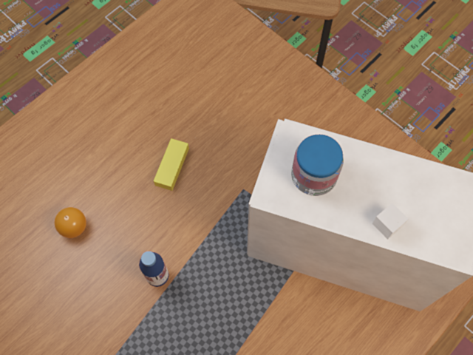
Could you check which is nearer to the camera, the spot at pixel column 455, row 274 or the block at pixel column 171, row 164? The spot at pixel column 455, row 274
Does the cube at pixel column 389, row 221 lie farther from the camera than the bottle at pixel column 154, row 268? No
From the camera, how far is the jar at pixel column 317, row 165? 1.05 meters
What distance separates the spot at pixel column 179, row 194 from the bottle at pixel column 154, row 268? 0.26 meters
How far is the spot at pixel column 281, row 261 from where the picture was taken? 1.39 meters
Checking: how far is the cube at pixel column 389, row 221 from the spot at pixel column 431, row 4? 1.83 meters
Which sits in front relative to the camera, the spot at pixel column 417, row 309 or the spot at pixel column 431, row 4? The spot at pixel column 417, row 309
